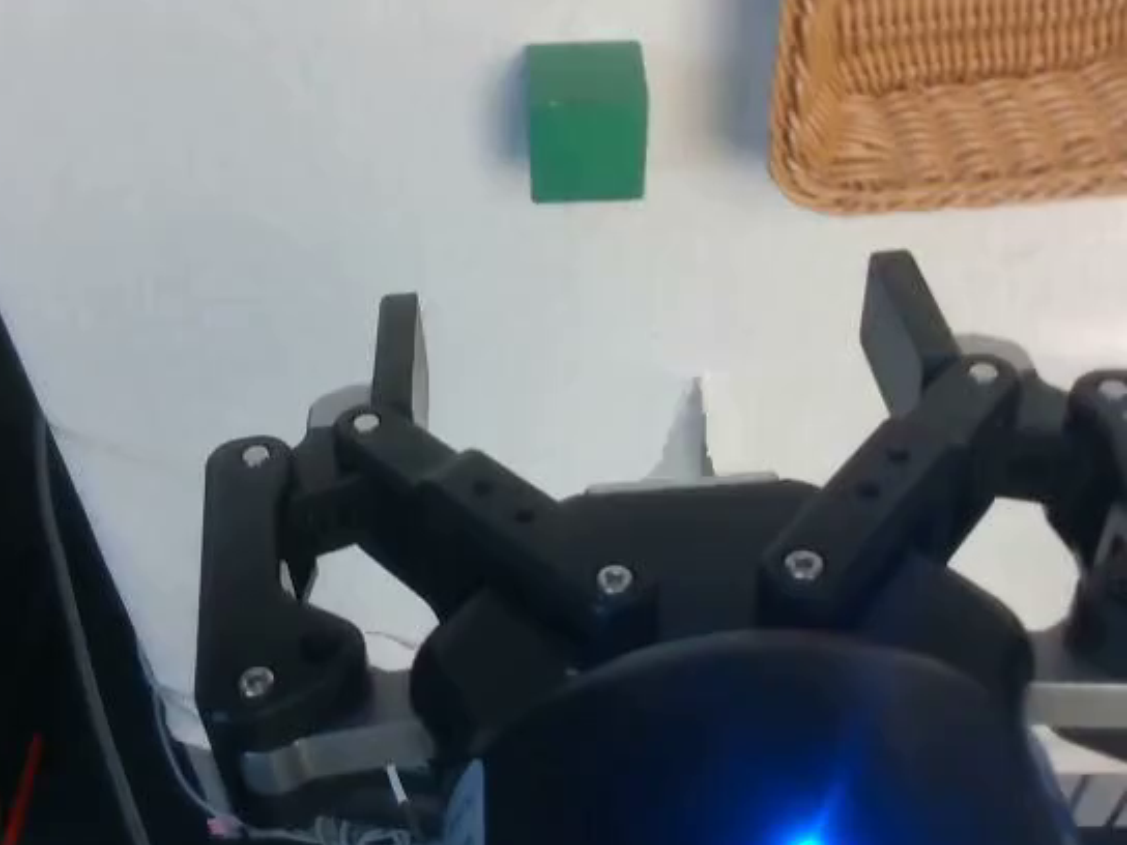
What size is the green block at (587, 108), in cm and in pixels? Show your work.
Actual span ≈ 6.7 cm
Edge pixels: (587, 42), (587, 199)
Span in the image = 199 - 42 = 157 px
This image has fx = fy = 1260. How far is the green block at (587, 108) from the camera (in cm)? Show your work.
Distance from the camera = focal length * actual span / span in the image = 1260 * 6.7 / 157 = 53.8 cm
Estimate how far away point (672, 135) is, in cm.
58.7
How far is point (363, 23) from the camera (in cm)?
55.1
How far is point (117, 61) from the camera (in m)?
0.567
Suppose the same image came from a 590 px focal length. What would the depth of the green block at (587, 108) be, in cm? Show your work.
Distance from the camera = focal length * actual span / span in the image = 590 * 6.7 / 157 = 25.2 cm
